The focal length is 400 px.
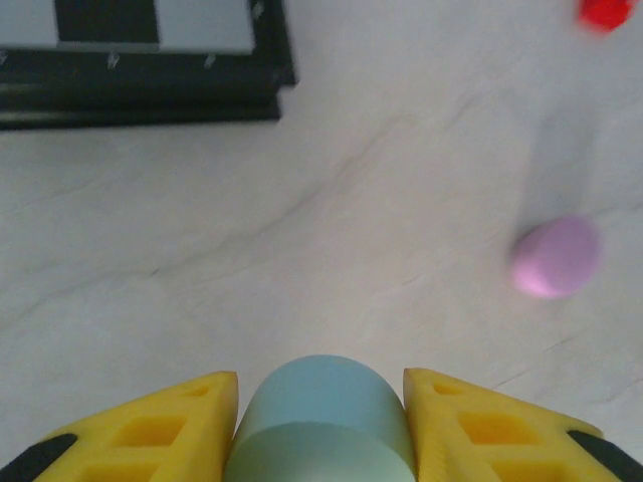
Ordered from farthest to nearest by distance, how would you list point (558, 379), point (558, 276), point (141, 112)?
point (558, 379), point (558, 276), point (141, 112)

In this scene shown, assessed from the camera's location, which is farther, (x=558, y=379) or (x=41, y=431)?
(x=558, y=379)

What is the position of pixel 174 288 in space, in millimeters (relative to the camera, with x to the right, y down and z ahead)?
(-71, 23, 197)

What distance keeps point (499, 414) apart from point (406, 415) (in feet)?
0.07

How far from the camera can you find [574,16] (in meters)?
0.31

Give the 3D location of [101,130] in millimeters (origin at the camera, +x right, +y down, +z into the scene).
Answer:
(-108, -57, 197)

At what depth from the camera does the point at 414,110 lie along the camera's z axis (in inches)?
10.00

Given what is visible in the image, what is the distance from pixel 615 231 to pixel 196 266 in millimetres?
300

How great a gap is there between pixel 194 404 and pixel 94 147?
0.17 m

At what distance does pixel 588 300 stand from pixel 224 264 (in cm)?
25.1

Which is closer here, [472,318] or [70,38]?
[70,38]

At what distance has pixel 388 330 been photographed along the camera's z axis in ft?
0.75

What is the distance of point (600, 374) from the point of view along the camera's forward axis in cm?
26.9

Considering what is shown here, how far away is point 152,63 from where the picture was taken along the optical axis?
16.9 centimetres

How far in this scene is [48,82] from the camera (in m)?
0.16

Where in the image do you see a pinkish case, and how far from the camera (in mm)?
(555, 256), 239 mm

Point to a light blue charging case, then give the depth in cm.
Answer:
[322,416], 7.2 cm

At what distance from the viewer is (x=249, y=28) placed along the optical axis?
0.18m

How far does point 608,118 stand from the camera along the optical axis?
307 millimetres
